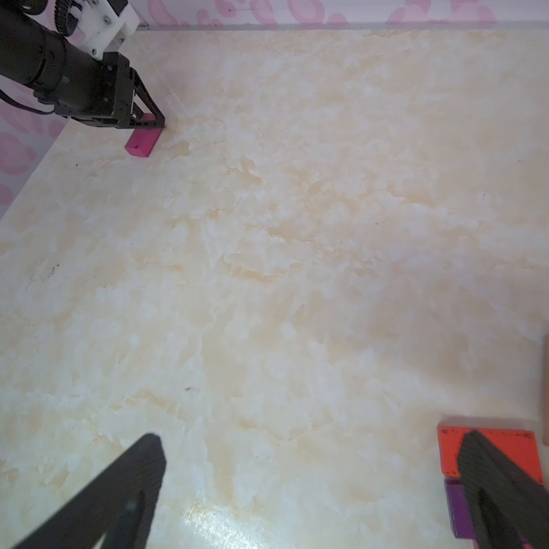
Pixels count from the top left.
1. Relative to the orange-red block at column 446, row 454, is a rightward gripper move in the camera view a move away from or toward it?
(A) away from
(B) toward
B
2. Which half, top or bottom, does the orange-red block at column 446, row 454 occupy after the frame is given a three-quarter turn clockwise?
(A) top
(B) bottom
A
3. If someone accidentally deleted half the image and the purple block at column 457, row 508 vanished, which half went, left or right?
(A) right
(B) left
A
